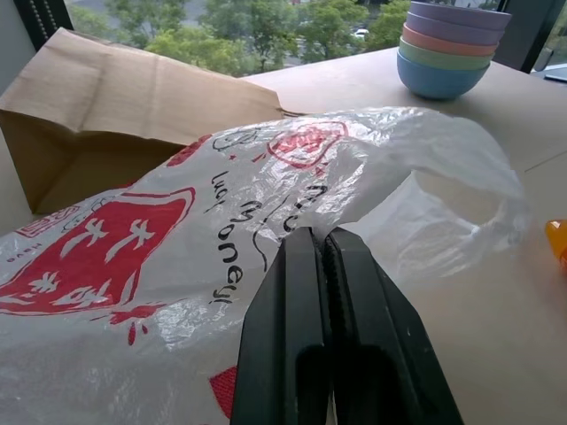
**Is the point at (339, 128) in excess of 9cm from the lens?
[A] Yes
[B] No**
A

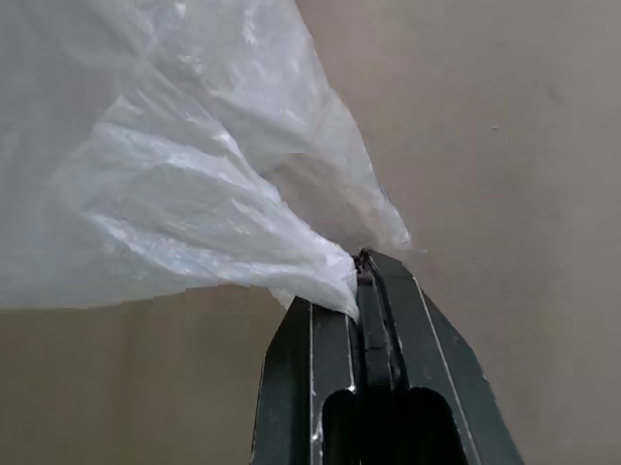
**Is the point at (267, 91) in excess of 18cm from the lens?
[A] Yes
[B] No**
B

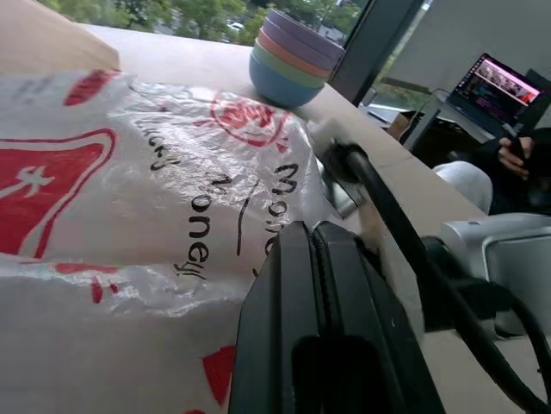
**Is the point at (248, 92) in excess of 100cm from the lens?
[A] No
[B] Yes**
A

